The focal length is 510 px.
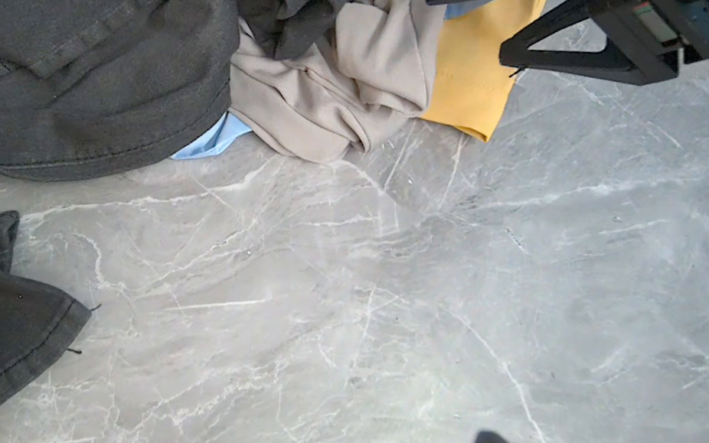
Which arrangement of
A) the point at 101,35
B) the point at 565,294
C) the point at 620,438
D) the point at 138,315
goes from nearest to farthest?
the point at 138,315 < the point at 101,35 < the point at 620,438 < the point at 565,294

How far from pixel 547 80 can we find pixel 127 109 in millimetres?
335

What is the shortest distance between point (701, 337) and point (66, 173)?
42.6 cm

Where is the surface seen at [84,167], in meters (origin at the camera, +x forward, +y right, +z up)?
(0.311, -0.180, 0.033)

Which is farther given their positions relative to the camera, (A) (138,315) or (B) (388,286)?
(B) (388,286)

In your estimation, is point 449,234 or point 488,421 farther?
point 449,234

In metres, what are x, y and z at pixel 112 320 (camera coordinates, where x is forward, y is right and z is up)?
(0.299, -0.150, -0.059)

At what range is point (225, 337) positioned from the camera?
0.317 meters

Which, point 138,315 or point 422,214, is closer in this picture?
point 138,315

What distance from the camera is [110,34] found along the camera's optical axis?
0.330 metres

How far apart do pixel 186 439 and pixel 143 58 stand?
23.0cm

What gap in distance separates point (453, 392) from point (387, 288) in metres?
0.068

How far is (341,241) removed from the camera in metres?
0.362

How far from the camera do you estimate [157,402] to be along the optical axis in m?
0.293

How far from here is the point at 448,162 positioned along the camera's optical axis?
0.408 m

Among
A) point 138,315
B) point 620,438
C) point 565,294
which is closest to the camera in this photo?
point 138,315

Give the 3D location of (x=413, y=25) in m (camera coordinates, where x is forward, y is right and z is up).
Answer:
(0.336, 0.034, 0.117)

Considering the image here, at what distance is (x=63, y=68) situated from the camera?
0.335 metres

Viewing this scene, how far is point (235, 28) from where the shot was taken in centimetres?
33.2

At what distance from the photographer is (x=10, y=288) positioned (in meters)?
0.264

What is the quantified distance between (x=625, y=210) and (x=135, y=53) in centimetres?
36.5

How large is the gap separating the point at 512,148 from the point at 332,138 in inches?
5.71

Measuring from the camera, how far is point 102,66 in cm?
32.9
